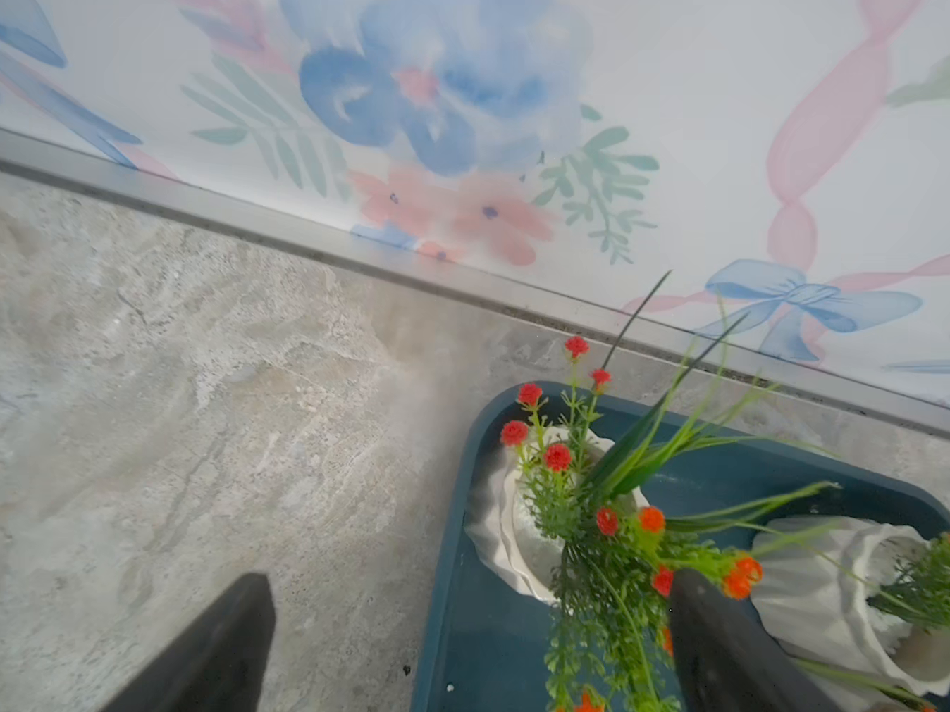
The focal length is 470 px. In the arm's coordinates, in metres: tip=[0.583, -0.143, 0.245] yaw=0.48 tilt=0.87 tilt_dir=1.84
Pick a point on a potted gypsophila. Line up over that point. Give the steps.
Potted gypsophila: pixel (872, 598)
Spot straight below the gripper: (385, 543)
Gap right in the image ≈ 0.294 m
Gap up in the image ≈ -0.031 m
Image right, in the arm's axes = (cos(yaw), sin(yaw)) = (cos(0.48), sin(0.48)) = (0.887, 0.462)
Image up, in the arm's axes = (-sin(yaw), cos(yaw)) = (-0.462, 0.887)
Move = gap right × image right + gap up × image up = 0.294 × (0.887, 0.462) + (-0.031) × (-0.462, 0.887) = (0.275, 0.108) m
Target = tip + move = (0.583, -0.143) + (0.275, 0.108) = (0.858, -0.035) m
Length of the move = √(0.275² + 0.108²) = 0.295 m
Lined up before moving (within 0.02 m)? 0.295 ≥ 0.02, so no
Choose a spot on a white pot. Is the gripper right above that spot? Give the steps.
White pot: pixel (815, 612)
Spot straight below the gripper: (385, 543)
Gap right in the image ≈ 0.263 m
Gap up in the image ≈ -0.039 m
Image right, in the arm's axes = (cos(yaw), sin(yaw)) = (cos(0.48), sin(0.48)) = (0.887, 0.462)
Image up, in the arm's axes = (-sin(yaw), cos(yaw)) = (-0.462, 0.887)
Move = gap right × image right + gap up × image up = 0.263 × (0.887, 0.462) + (-0.039) × (-0.462, 0.887) = (0.251, 0.087) m
Target = tip + move = (0.583, -0.143) + (0.251, 0.087) = (0.834, -0.056) m
Length of the move = √(0.251² + 0.087²) = 0.266 m
Lined up (within 0.02 m)? 0.266 ≥ 0.02, so no
